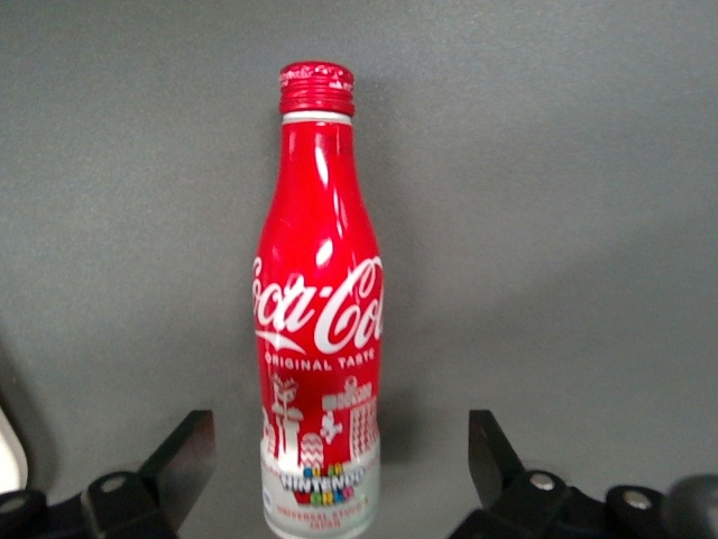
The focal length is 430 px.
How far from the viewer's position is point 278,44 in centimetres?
18.0

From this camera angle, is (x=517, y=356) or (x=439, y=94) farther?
(x=517, y=356)

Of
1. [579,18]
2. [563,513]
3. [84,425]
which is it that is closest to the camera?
[563,513]

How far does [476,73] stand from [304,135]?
87 millimetres

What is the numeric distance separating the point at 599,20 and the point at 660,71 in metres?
0.035

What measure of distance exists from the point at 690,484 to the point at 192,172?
0.290 meters

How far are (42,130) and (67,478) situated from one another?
16.3 centimetres

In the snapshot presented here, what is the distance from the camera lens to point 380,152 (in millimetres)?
189

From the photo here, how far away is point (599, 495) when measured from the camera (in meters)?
0.223

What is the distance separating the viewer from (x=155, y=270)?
0.635 feet

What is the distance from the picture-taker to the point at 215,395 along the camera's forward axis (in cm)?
20.5

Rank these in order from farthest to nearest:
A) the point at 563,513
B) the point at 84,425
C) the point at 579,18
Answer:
the point at 84,425
the point at 579,18
the point at 563,513

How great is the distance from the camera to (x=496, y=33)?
0.598 ft

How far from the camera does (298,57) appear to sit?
7.13 inches

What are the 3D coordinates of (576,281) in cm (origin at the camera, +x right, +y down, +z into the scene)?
(10.0, 0.5, 20.3)

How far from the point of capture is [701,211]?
0.654ft

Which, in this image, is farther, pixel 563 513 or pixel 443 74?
pixel 443 74

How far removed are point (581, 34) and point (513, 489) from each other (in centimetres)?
18.5

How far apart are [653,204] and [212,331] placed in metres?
0.212

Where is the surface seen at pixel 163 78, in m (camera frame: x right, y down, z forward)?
(-0.084, -0.081, 0.180)

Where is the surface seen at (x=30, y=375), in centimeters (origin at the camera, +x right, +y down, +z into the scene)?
(-15.5, 4.9, 19.9)

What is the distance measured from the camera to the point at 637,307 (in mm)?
206

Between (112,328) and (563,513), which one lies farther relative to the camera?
(112,328)
